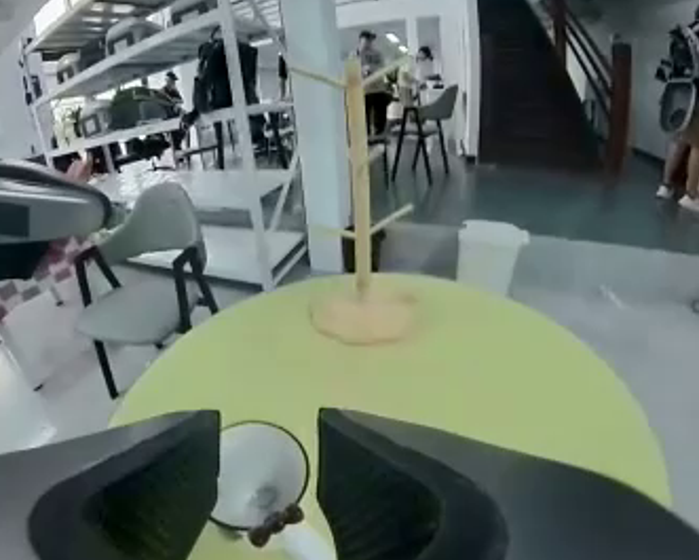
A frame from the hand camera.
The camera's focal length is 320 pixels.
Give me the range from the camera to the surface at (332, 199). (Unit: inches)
Roughly 70.3 inches.
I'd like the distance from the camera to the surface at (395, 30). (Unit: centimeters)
I'd say 543.1 centimeters.
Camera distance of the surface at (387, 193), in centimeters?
241.8 centimeters.
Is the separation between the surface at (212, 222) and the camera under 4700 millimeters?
Yes.
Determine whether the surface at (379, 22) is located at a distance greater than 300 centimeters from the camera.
Yes.
